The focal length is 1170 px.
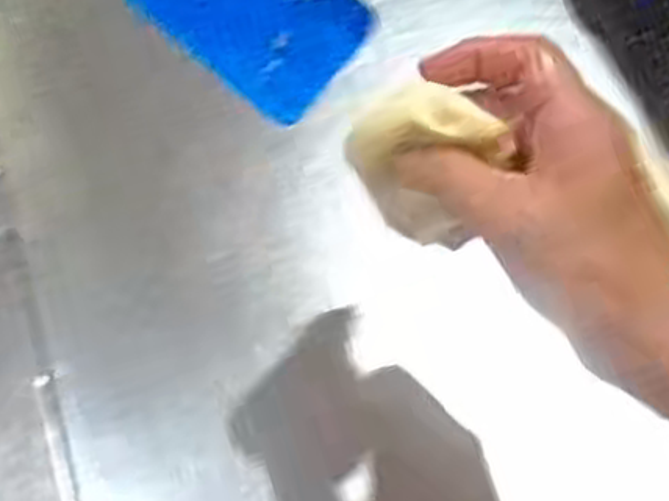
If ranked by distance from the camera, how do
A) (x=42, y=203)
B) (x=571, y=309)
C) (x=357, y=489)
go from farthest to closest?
(x=42, y=203)
(x=357, y=489)
(x=571, y=309)

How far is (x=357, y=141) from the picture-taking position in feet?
1.411

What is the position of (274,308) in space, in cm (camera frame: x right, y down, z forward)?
(-2.9, 2.8, 57.7)

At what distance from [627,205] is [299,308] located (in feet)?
0.735

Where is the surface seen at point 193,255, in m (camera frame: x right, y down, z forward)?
(-0.071, 0.002, 0.591)

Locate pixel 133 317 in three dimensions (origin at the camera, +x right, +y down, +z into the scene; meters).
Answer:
(-0.098, 0.032, 0.577)

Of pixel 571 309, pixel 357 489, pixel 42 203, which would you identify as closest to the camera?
pixel 571 309

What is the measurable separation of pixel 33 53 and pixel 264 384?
235 mm

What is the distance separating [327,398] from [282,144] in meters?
0.140

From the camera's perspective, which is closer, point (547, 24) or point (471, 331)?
point (471, 331)

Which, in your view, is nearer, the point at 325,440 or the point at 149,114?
the point at 325,440

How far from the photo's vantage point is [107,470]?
54.5 centimetres

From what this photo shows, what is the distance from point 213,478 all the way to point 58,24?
0.896 feet

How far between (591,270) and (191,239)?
262mm

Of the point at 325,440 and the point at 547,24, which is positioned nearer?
the point at 325,440

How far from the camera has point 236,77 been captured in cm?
63.0

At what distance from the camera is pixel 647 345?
381 millimetres

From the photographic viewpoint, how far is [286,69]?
0.629 m

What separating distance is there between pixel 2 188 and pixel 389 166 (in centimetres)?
26.6

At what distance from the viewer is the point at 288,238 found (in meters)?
0.590

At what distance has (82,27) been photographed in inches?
25.50

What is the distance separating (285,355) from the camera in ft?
1.851

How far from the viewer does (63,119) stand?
24.72 inches
